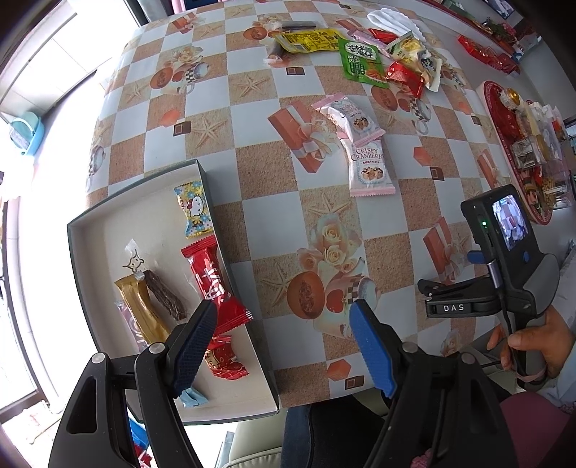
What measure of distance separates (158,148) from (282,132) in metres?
0.161

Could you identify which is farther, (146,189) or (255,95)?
(255,95)

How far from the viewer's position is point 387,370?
64 mm

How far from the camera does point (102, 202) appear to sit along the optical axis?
0.193m

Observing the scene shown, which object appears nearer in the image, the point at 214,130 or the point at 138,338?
the point at 138,338

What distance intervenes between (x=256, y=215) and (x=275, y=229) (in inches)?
1.01

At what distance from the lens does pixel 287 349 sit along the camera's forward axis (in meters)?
0.226

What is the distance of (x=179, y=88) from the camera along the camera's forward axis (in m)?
0.247

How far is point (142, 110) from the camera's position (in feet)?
0.791

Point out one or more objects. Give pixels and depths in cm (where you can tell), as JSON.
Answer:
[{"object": "Hello Kitty candy", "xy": [193, 210], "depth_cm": 22.1}, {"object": "shallow grey box", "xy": [143, 187], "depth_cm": 21.0}, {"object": "long red packet", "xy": [213, 279], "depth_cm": 18.9}, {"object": "red tray", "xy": [494, 103]}]

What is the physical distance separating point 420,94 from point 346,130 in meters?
0.186

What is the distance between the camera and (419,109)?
0.863ft

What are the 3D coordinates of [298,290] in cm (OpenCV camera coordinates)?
(1.1, 6.1, 23.3)

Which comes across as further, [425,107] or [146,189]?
[425,107]

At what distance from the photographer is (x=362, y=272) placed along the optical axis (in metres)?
0.238

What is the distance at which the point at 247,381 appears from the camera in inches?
8.48

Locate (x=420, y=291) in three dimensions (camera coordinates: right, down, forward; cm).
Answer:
(16.3, 6.7, 23.1)

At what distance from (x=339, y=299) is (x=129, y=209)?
274 mm
